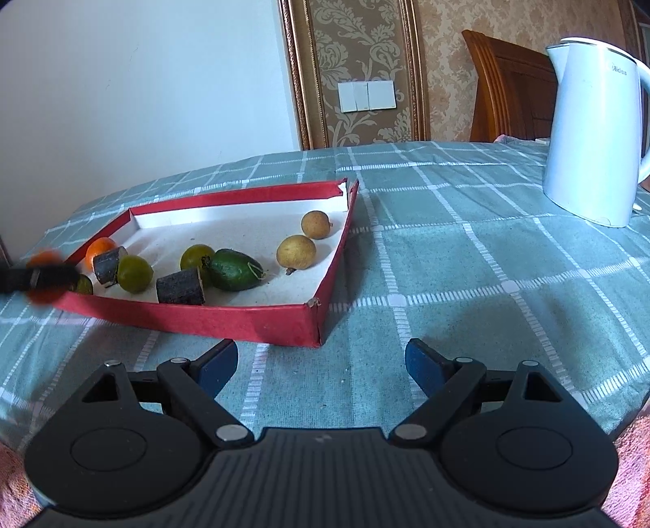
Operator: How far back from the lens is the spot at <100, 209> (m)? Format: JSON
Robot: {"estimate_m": 0.532}
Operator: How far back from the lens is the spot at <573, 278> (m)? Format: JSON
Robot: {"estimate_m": 0.186}
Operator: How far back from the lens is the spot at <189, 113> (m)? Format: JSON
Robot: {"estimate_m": 0.729}
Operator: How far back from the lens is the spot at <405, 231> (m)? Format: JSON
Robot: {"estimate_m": 0.274}
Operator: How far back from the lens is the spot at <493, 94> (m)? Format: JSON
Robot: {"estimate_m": 0.749}
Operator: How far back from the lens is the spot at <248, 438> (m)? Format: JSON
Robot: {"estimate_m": 0.055}
